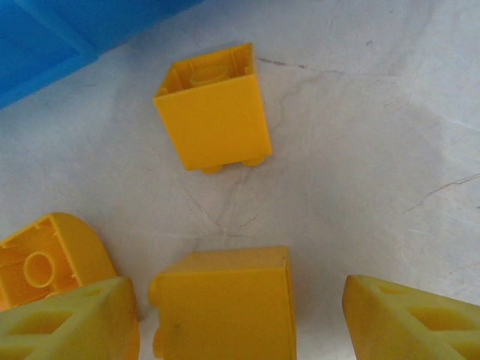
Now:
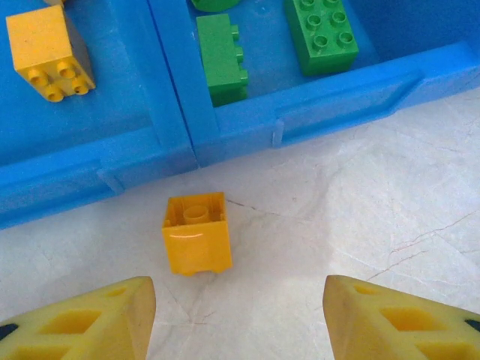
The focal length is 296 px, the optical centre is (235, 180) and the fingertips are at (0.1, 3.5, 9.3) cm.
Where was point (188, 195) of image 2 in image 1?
[199, 56]
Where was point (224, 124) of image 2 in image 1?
out of view
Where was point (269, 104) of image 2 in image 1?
out of view
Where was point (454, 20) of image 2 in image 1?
out of view
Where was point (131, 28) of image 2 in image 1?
out of view
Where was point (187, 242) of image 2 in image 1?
[196, 117]
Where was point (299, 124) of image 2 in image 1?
out of view
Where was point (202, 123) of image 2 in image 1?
out of view
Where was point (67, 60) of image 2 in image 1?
out of view
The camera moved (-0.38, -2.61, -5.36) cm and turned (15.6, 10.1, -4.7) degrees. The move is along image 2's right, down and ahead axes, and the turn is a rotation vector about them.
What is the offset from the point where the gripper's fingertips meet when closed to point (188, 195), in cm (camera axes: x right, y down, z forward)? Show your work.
In image 1: (199, 56)
Lens distortion: small
With the camera's turn undone = (199, 56) rotated by (-15.6, -10.1, 4.7) degrees = (156, 136)
Disparity in y = 136 - 195 = -59 px
Pixels from centre = 136 - 180 = -44 px
Depth = (focal length * move down - pixels from centre * move ahead) / disparity = (296 * (-2.61) - (-44) * (-5.36)) / (-59) = (-772.56 - 235.84) / (-59) = -1008.4 / (-59) = 17.1 cm
Right of the camera = (x - centre x) * depth / focal length = (188 - 235) * 17.1 / 296 = -2.7 cm
Down from the camera = (y - centre y) * depth / focal length = (195 - 180) * 17.1 / 296 = 0.9 cm
Offset = (right, down, depth) - fingertips = (-2.7, 0.9, 17.1) - (0.1, 3.5, 9.3) = (-2.8, -2.6, 7.8) cm
Would the fingertips close on that exact spot? no
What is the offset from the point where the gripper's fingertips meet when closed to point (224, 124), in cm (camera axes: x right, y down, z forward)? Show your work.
In image 1: out of view, so can't triangulate
Depth: about 13.0 cm
Right of the camera = (x - centre x) * depth / focal length = (224 - 235) * 13.0 / 296 = -0.5 cm
Down from the camera = (y - centre y) * depth / focal length = (124 - 180) * 13.0 / 296 = -2.5 cm
Offset = (right, down, depth) - fingertips = (-0.5, -2.5, 13.0) - (0.1, 3.5, 9.3) = (-0.6, -6.0, 3.7) cm
Would the fingertips close on that exact spot? no
